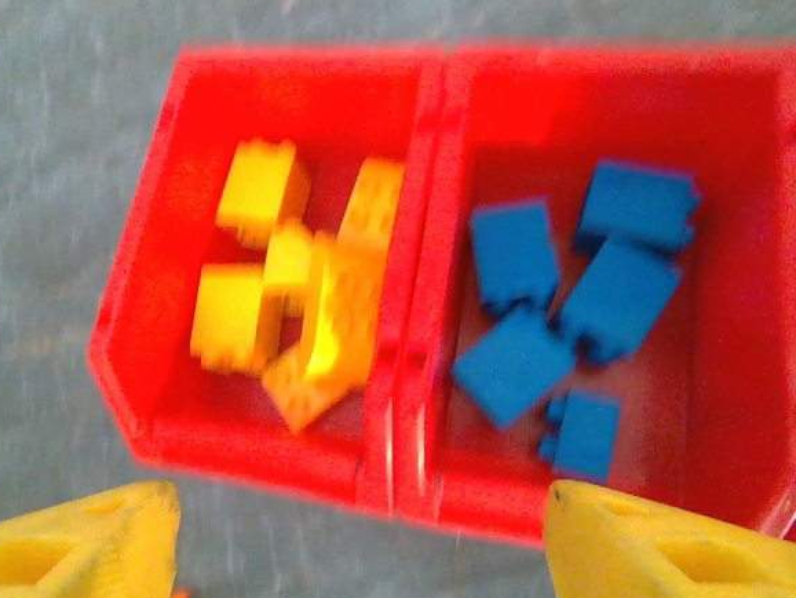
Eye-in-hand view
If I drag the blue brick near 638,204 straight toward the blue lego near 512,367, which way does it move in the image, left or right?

Left

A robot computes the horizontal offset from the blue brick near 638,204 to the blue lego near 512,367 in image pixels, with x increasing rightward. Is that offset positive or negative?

Negative

